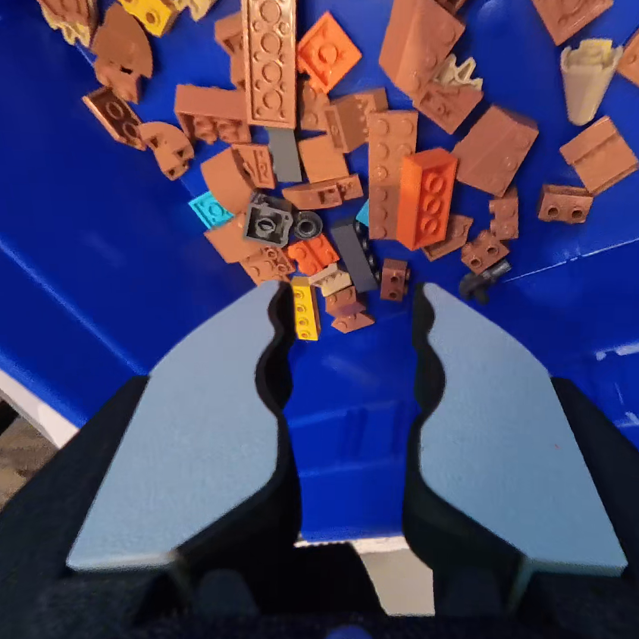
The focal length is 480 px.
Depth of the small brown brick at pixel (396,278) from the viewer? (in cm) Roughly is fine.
20
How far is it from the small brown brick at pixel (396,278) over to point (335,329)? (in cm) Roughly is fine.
5
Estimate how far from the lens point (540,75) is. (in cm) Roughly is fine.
15
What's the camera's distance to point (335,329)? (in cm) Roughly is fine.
24
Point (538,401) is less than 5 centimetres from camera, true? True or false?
False
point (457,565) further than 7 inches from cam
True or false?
False
